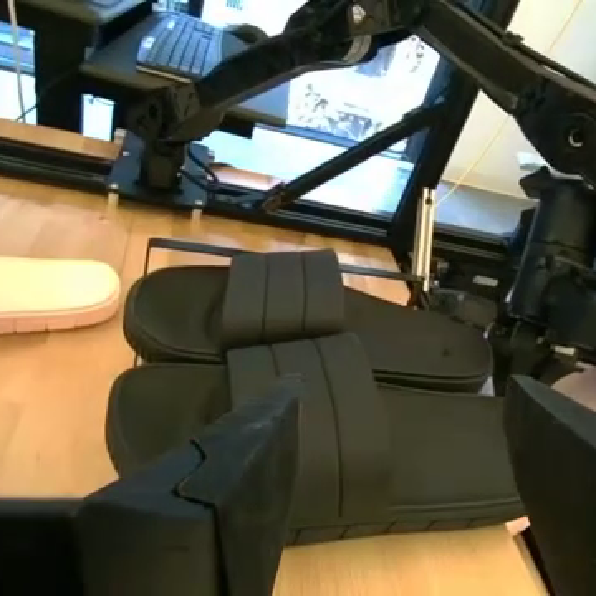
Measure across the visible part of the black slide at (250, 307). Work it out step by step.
Physical size ≈ 23.8 cm
Edges: (129, 295), (472, 329)
Size in pixels = √((472 - 129)² + (329 - 295)²) = 345 px
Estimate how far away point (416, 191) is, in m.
0.821
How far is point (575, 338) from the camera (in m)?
0.417
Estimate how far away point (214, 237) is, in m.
0.728
